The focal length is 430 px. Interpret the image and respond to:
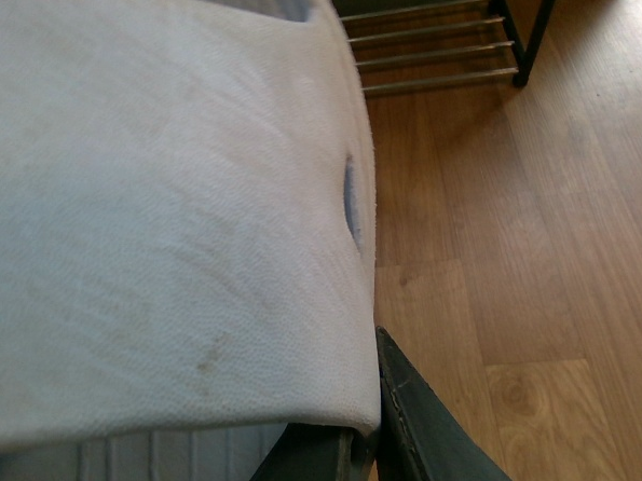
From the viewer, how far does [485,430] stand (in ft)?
1.526

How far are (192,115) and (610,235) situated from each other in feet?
2.001

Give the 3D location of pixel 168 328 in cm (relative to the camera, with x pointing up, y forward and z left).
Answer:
(-1.2, 5.6, 2.0)

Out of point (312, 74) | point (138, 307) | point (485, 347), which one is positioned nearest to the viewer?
point (138, 307)

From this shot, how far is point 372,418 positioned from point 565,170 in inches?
24.62

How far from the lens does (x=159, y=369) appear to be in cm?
5.5

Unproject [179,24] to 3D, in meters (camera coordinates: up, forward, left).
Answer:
(0.034, 0.068, 0.022)

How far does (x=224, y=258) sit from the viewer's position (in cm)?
5.9

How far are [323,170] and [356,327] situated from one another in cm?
2.8

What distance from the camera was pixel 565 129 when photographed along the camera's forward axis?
2.025 feet

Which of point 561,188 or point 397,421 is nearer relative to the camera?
point 397,421

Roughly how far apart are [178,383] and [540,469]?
19.99 inches

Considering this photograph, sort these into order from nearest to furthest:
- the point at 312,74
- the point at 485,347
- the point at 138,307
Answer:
the point at 138,307 → the point at 312,74 → the point at 485,347

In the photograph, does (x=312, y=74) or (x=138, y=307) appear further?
(x=312, y=74)

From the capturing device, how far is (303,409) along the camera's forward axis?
6.2cm

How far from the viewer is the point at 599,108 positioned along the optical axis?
625mm

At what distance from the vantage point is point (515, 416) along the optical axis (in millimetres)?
465

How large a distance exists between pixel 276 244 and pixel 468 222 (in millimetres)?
553

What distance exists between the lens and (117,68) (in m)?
0.064

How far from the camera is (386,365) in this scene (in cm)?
7.7

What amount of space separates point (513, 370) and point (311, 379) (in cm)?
49.4

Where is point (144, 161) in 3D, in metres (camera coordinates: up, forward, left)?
(0.011, 0.060, 0.024)
